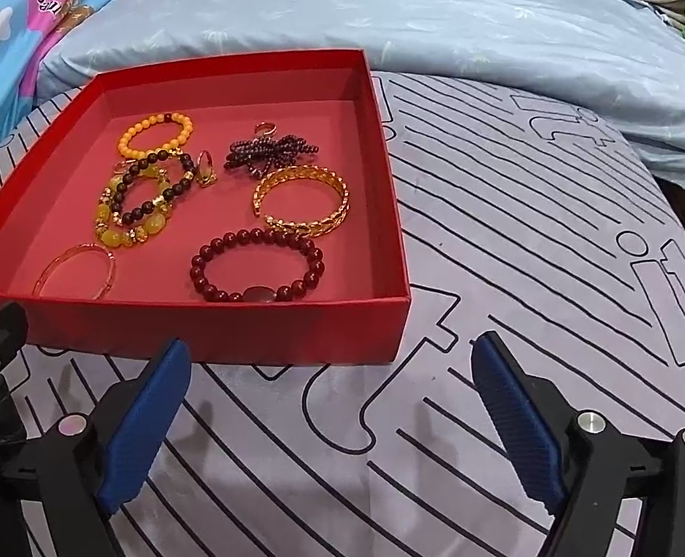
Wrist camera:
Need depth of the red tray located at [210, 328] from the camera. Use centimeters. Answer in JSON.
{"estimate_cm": 15.2}
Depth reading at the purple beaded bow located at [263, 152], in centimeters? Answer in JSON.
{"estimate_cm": 25.7}
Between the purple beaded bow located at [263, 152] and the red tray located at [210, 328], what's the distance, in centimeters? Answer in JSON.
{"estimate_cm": 14.7}
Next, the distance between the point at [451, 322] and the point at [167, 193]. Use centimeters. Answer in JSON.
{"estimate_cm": 18.3}
